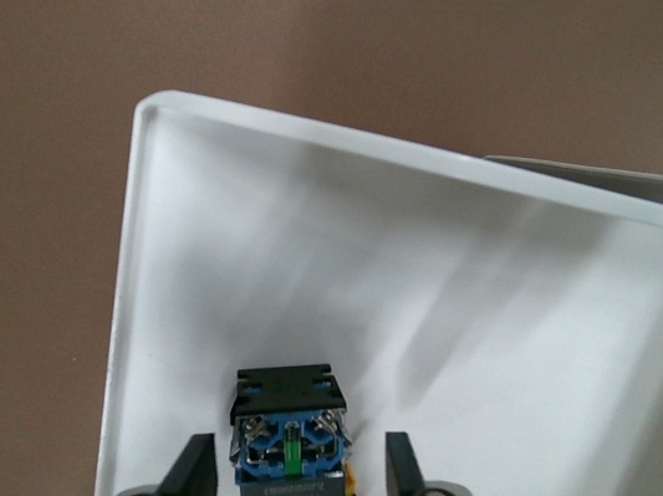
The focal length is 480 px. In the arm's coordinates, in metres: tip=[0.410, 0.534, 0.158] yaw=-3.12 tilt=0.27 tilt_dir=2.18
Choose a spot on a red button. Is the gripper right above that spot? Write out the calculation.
Red button: pixel (290, 477)
Where the gripper would land: (299, 454)
Offset right in the image ≈ -0.004 m
Offset up in the image ≈ 0.003 m
Image right, in the arm's axes = (cos(yaw), sin(yaw)) = (cos(-3.12), sin(-3.12)) = (-1.000, -0.022)
Image up, in the arm's axes = (-sin(yaw), cos(yaw)) = (0.022, -1.000)
Move = offset right × image right + offset up × image up = -0.004 × (-1.000, -0.022) + 0.003 × (0.022, -1.000) = (0.004, -0.003) m
Target = tip + move = (0.410, 0.534) + (0.004, -0.003) = (0.414, 0.531) m
Distance to move = √(0.004² + (-0.003)²) = 0.005 m
Lined up (within 0.02 m)? 0.005 < 0.02, so yes
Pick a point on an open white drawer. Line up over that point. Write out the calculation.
Open white drawer: pixel (302, 264)
Where the gripper would land: (299, 454)
Offset right in the image ≈ 0.005 m
Offset up in the image ≈ 0.062 m
Image right, in the arm's axes = (cos(yaw), sin(yaw)) = (cos(-3.12), sin(-3.12)) = (-1.000, -0.022)
Image up, in the arm's axes = (-sin(yaw), cos(yaw)) = (0.022, -1.000)
Move = offset right × image right + offset up × image up = 0.005 × (-1.000, -0.022) + 0.062 × (0.022, -1.000) = (-0.004, -0.062) m
Target = tip + move = (0.410, 0.534) + (-0.004, -0.062) = (0.406, 0.472) m
Distance to move = √((-0.004)² + (-0.062)²) = 0.062 m
Lined up before moving (within 0.02 m)? 0.062 ≥ 0.02, so no
